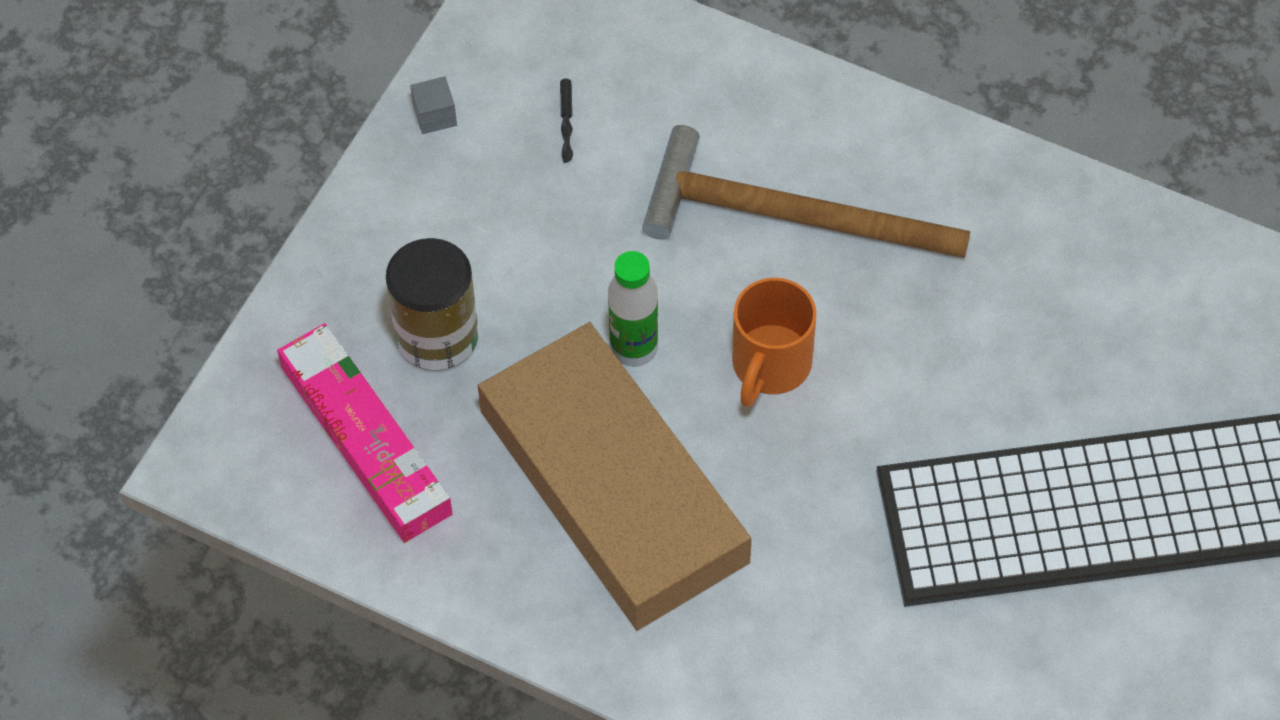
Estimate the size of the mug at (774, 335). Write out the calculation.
Real size ≈ 10.2 cm
Endpoints: (772, 394), (776, 278)
Apparent size = √((776 − 772)² + (394 − 278)²) = 116 px
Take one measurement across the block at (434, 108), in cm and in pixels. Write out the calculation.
Real size ≈ 4.7 cm
Endpoints: (427, 80), (439, 129)
Apparent size = √((439 − 427)² + (129 − 80)²) = 50 px
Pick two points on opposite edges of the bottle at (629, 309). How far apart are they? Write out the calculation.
Real size ≈ 4.2 cm
Endpoints: (608, 309), (657, 309)
Apparent size = 657 − 608 = 49 px
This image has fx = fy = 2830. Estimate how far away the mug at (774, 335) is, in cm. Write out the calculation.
Depth = focal length × real size / apparent size = 2830 × 10.2 / 116 = 248.8 cm
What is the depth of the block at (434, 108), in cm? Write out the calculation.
Depth = focal length × real size / apparent size = 2830 × 4.7 / 50 = 266.0 cm
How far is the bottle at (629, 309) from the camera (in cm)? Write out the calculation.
Depth = focal length × real size / apparent size = 2830 × 4.2 / 49 = 242.6 cm
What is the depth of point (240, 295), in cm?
332.1
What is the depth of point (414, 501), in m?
2.397
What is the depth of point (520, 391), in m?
2.430
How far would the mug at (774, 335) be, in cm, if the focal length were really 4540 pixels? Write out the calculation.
Depth = focal length × real size / apparent size = 4540 × 10.2 / 116 = 399.2 cm
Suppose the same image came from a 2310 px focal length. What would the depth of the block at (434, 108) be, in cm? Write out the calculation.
Depth = focal length × real size / apparent size = 2310 × 4.7 / 50 = 217.1 cm
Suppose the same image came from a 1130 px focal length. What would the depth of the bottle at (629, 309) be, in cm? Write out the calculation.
Depth = focal length × real size / apparent size = 1130 × 4.2 / 49 = 96.9 cm
